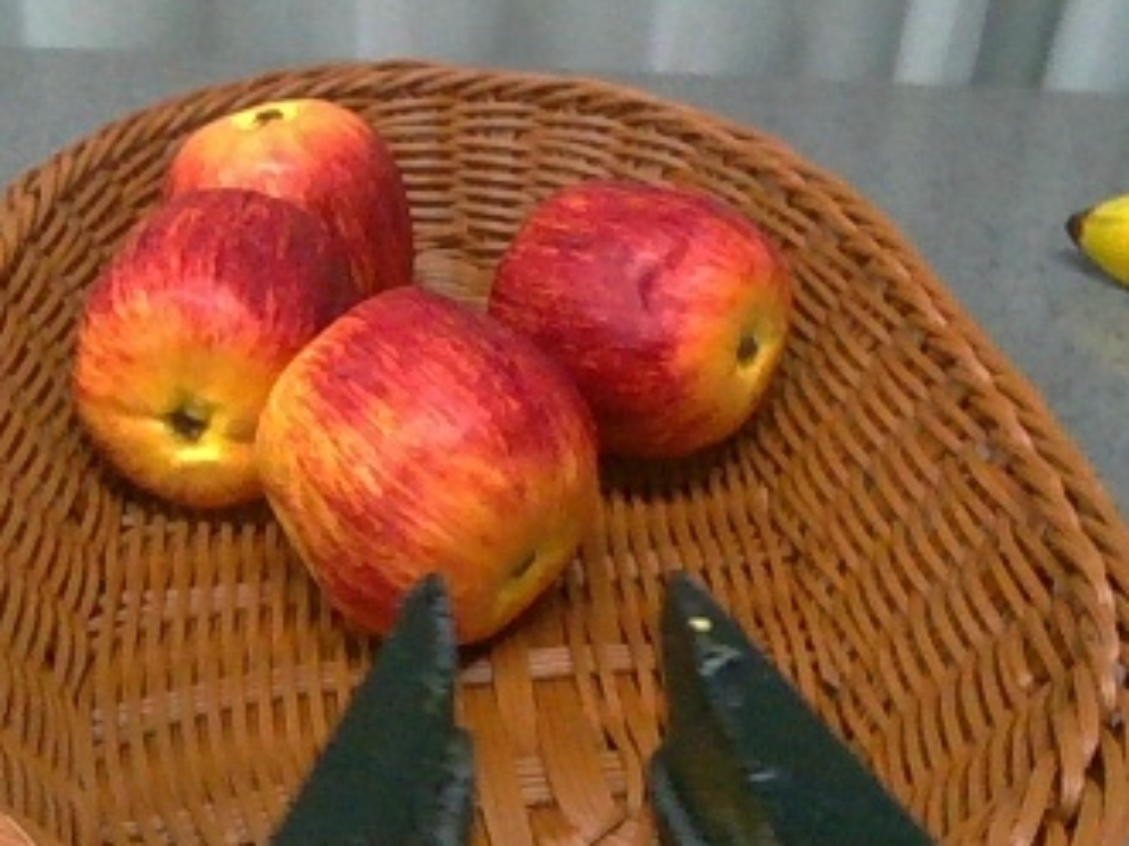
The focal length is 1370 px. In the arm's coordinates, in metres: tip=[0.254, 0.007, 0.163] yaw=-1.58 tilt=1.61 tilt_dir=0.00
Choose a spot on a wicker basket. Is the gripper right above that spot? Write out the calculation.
Wicker basket: pixel (80, 683)
Spot straight below the gripper: below the image
Gap right in the image ≈ -0.072 m
Gap up in the image ≈ 0.133 m
Image right, in the arm's axes = (cos(yaw), sin(yaw)) = (cos(-1.58), sin(-1.58)) = (-0.009, -1.000)
Image up, in the arm's axes = (-sin(yaw), cos(yaw)) = (1.000, -0.009)
Move = gap right × image right + gap up × image up = -0.072 × (-0.009, -1.000) + 0.133 × (1.000, -0.009) = (0.134, 0.071) m
Goal = tip + move = (0.254, 0.007) + (0.134, 0.071) = (0.388, 0.078) m
Length of the move = √(0.134² + 0.071²) = 0.152 m
Lined up (within 0.02 m)? 0.152 ≥ 0.02, so no
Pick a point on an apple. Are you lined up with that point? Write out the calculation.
Apple: pixel (428, 445)
Spot straight below the gripper: below the image
Gap right in the image ≈ -0.002 m
Gap up in the image ≈ 0.138 m
Image right, in the arm's axes = (cos(yaw), sin(yaw)) = (cos(-1.58), sin(-1.58)) = (-0.009, -1.000)
Image up, in the arm's axes = (-sin(yaw), cos(yaw)) = (1.000, -0.009)
Move = gap right × image right + gap up × image up = -0.002 × (-0.009, -1.000) + 0.138 × (1.000, -0.009) = (0.138, 0.001) m
Goal = tip + move = (0.254, 0.007) + (0.138, 0.001) = (0.392, 0.008) m
Length of the move = √(0.138² + 0.001²) = 0.138 m
Lined up (within 0.02 m)? 0.138 ≥ 0.02, so no
